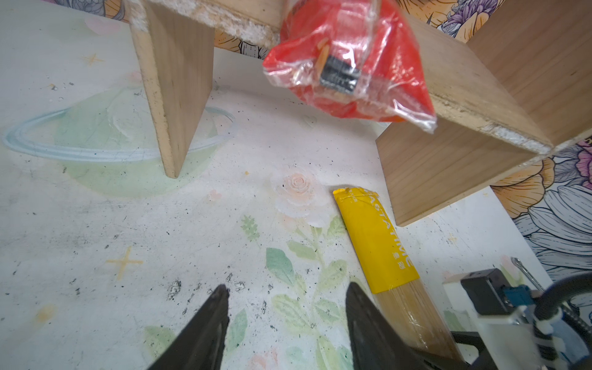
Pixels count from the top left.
For a person standing where the camera is and facing the same way, which hand, left or right, is farther from the yellow pack @ [385, 261]?
Answer: left
Cutting away the image from the bottom up, is the red-ended spaghetti pack @ [346, 60] gone before the yellow pack @ [385, 261]?
Answer: no
If you crop this photo from the bottom edge upward, is the red-ended spaghetti pack @ [346, 60] the last of the two to be cut away, compared with the yellow pack @ [385, 261]?
Answer: yes
If the yellow pack @ [385, 261] were knocked straight sideways toward the farther of the photo's left and right edges, which edge would it head for, right or left?
Answer: left
